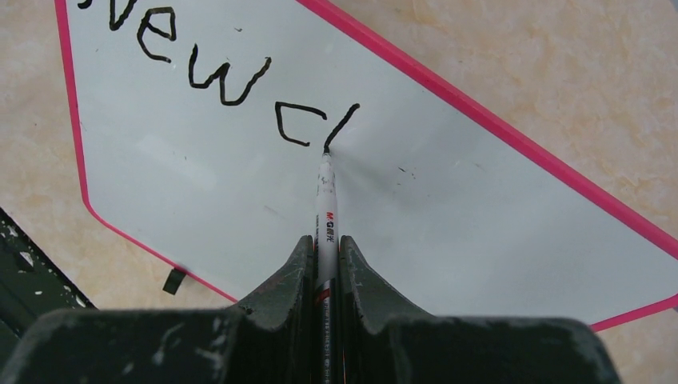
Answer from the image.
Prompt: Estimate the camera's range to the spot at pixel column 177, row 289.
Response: 35.3cm

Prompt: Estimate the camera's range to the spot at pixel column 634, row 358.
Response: 40.5cm

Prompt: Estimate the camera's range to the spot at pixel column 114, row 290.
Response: 34.8cm

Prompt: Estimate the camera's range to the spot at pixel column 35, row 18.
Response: 33.3cm

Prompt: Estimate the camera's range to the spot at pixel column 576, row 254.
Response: 17.4cm

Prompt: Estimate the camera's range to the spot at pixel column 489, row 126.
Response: 14.9cm

